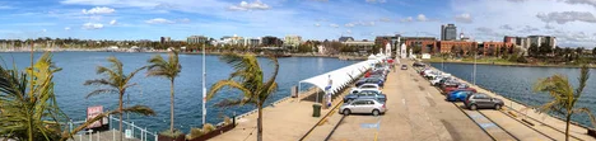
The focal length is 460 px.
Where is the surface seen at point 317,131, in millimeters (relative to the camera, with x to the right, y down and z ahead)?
(1095, 3410, 25811)

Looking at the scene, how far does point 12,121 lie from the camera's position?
6.65 m

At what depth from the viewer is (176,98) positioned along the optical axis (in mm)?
54661

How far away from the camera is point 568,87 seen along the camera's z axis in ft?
56.8

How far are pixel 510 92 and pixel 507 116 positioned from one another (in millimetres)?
43451

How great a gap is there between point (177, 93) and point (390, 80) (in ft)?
104

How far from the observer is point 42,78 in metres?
7.35

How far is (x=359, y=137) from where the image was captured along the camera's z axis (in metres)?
24.2

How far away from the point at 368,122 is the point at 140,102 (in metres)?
31.1

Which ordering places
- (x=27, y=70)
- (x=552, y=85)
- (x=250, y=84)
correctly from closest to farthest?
(x=27, y=70) < (x=250, y=84) < (x=552, y=85)

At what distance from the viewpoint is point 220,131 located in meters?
24.0

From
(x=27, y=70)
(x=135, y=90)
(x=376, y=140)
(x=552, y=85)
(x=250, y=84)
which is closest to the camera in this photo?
(x=27, y=70)

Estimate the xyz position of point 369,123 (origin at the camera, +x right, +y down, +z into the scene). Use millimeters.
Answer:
(4441, 3308, 28759)

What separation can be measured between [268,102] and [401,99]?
40.3 feet

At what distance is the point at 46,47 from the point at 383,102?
29.4 meters

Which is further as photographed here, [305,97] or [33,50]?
[305,97]

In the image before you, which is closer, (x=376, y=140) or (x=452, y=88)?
(x=376, y=140)

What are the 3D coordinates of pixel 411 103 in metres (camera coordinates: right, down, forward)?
(9.77, 2.84, 40.06)

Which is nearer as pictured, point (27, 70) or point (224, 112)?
point (27, 70)

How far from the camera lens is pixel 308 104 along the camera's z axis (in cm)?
3754

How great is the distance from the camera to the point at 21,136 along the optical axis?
22.8ft

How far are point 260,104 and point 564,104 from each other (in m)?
11.6

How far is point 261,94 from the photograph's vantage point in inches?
565
